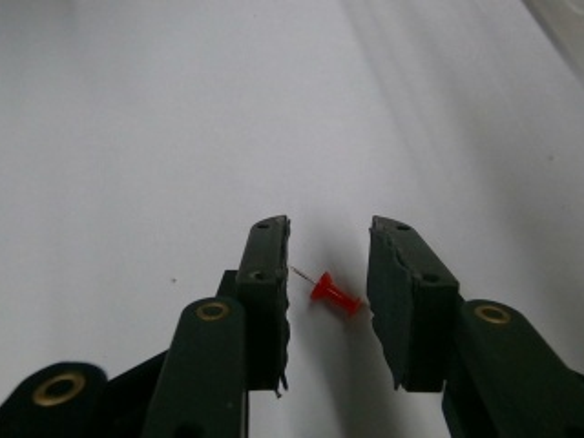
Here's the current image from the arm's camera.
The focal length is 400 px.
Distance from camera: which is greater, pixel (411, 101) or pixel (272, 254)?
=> Pixel (411, 101).
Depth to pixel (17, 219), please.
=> 14.1 cm.
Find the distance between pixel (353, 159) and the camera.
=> 13.4 cm.
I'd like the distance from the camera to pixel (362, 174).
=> 13.1 cm.
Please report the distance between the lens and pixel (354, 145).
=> 13.5 cm.
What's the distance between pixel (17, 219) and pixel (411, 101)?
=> 14.7 cm.
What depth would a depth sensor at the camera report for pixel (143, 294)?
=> 12.5 cm.
